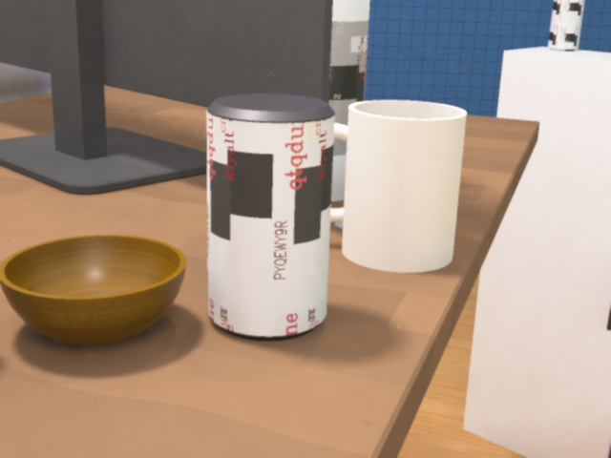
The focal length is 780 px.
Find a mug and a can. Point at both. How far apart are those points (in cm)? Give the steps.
Mug: pixel (401, 184), depth ≈ 50.0 cm
Can: pixel (268, 214), depth ≈ 38.9 cm
Gap in the image plane ≈ 8.2 cm
Depth gap = 50.0 - 38.9 = 11.1 cm
Total distance = √(gap in the image plane² + depth gap²) = √(8.2² + 11.1²) = 13.8 cm
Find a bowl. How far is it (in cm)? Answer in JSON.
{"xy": [92, 277], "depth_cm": 45.2}
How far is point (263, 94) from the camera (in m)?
0.427
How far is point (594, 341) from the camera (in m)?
1.681
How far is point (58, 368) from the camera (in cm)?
38.0
